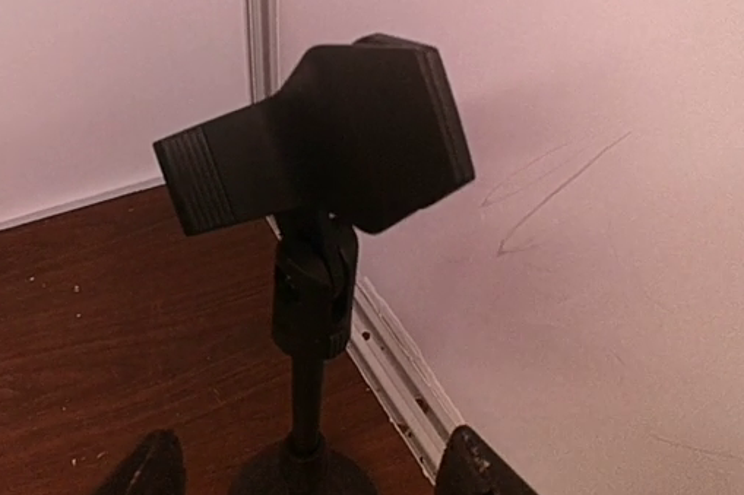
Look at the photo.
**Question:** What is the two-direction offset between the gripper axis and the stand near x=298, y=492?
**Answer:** left: 0.3cm, then down: 15.6cm

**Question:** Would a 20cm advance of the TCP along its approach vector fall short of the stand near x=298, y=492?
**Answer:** no

